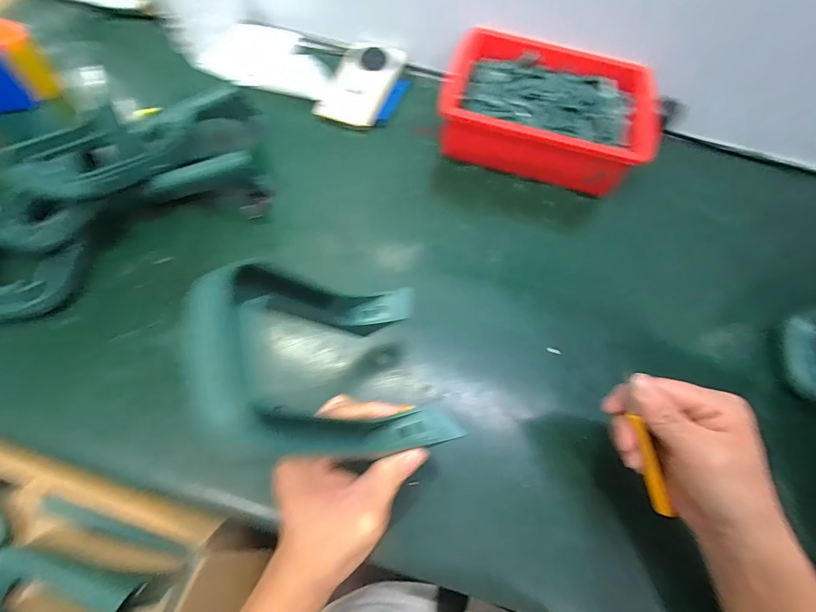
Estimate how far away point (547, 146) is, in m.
0.43
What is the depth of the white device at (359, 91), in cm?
50.8
